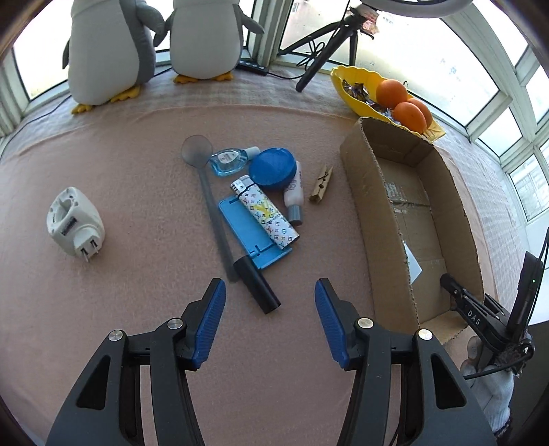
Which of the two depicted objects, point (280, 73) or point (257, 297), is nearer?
point (257, 297)

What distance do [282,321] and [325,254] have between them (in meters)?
0.077

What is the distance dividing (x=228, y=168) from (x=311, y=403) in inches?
9.65

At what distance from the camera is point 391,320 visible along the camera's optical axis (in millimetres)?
155

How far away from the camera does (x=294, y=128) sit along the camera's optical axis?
266 mm

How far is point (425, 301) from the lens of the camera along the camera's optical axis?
19.8 centimetres

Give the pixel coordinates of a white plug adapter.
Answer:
(74,223)

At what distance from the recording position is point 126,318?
14.2 cm

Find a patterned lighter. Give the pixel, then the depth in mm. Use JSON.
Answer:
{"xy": [264, 213], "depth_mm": 191}

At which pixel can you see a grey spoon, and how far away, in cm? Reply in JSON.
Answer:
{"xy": [197, 150], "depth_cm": 20.9}

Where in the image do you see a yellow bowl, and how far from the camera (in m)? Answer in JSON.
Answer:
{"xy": [353, 92], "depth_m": 0.292}

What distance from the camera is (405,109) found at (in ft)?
0.944

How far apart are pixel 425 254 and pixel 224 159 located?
0.276 meters

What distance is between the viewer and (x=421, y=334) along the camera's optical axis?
6.1 cm

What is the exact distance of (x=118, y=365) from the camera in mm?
46

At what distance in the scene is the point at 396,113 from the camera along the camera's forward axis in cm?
30.6

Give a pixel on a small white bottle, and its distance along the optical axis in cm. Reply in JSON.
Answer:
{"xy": [294, 192], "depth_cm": 20.3}

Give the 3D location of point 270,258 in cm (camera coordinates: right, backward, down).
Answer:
(0.0, -18.8, 2.7)

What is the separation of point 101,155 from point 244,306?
0.255 metres

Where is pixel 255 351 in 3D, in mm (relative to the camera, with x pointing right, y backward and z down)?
(-12, -156, 104)

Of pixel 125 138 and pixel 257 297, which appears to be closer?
pixel 257 297

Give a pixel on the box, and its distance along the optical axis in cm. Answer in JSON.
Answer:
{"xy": [364, 192], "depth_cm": 20.4}

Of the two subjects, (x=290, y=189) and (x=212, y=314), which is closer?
(x=212, y=314)
